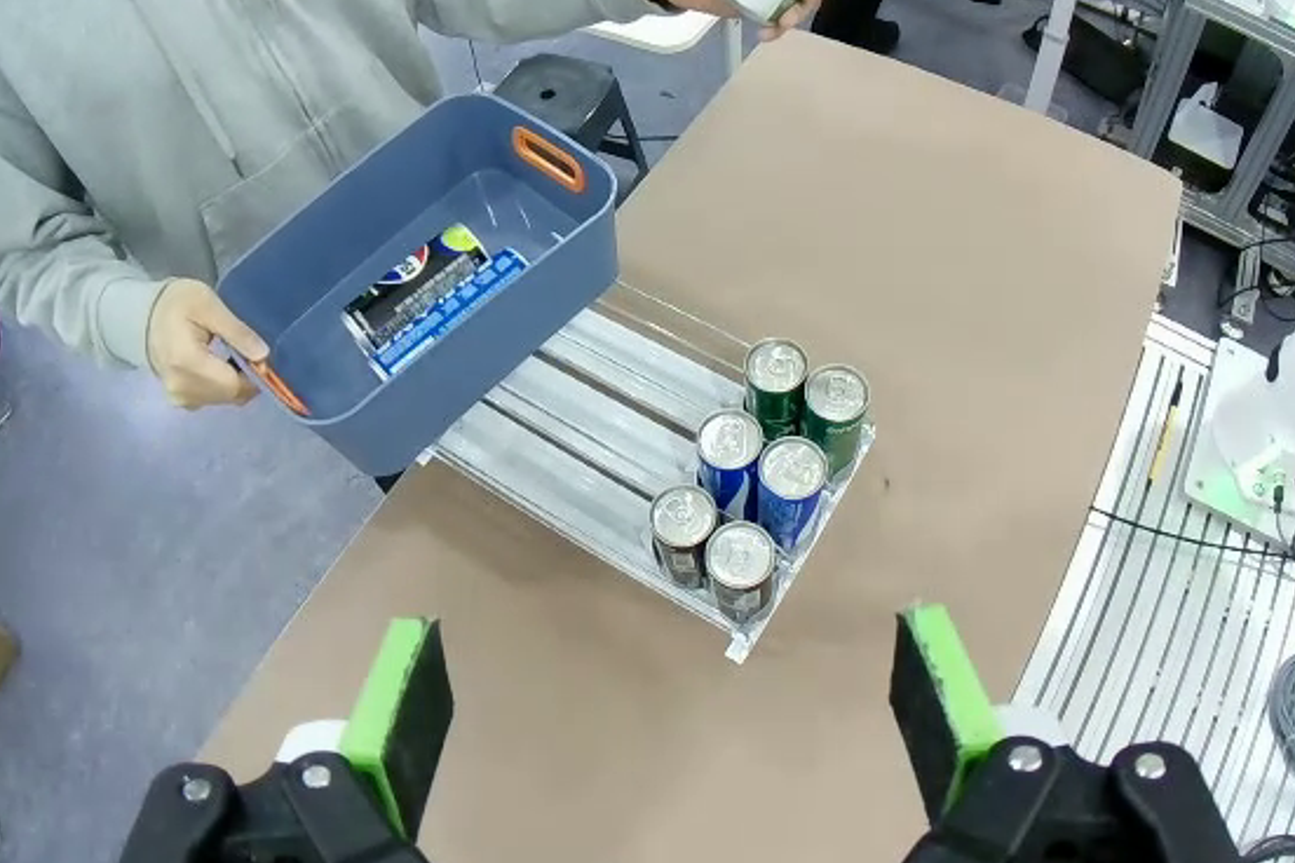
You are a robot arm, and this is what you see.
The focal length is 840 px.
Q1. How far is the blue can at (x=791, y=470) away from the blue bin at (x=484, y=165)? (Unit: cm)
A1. About 38.0 centimetres apart.

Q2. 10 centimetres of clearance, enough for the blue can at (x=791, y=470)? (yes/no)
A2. yes

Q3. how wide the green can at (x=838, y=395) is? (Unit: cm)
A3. Maybe 4.8 centimetres.

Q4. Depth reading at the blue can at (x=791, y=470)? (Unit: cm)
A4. Maybe 62.3 centimetres.

